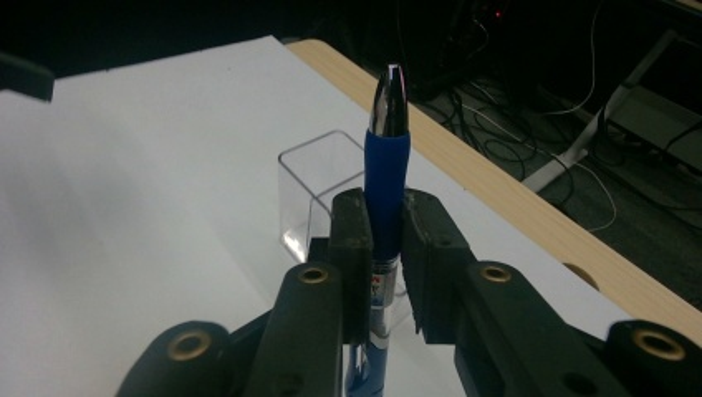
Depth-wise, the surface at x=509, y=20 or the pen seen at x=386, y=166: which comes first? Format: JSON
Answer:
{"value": "pen seen at x=386, y=166"}
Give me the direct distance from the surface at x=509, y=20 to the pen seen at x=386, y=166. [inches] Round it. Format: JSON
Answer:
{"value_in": 78}
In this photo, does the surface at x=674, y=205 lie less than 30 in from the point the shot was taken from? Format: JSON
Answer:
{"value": false}
